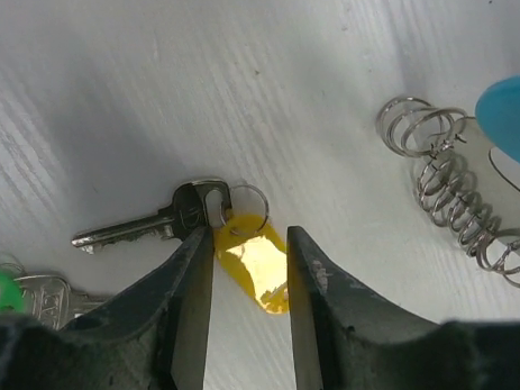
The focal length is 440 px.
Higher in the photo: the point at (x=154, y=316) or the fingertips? the fingertips
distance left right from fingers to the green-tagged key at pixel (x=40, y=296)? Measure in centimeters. 6.5 centimeters left
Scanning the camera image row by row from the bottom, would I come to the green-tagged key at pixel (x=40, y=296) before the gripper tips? yes
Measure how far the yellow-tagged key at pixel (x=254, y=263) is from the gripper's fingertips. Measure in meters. ~0.013 meters
